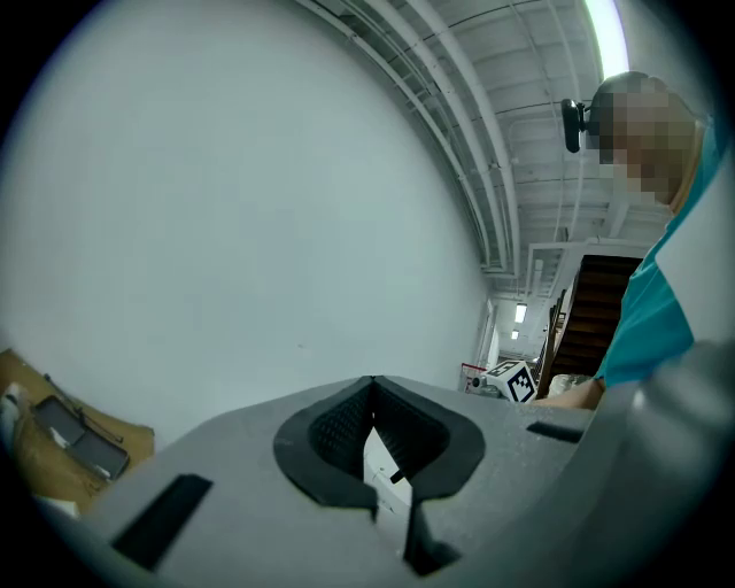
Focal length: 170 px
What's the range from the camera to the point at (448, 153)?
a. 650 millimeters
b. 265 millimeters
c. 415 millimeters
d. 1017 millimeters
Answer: d.
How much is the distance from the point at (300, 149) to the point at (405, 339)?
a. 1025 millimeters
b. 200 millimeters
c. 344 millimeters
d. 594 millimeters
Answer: a.
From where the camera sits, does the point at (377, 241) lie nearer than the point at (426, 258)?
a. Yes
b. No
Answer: a.
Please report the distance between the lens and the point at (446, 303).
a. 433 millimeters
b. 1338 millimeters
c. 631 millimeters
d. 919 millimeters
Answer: b.
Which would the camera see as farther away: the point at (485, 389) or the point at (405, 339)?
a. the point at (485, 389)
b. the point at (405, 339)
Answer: b.
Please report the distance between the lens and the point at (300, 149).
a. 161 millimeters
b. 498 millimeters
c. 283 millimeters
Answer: b.
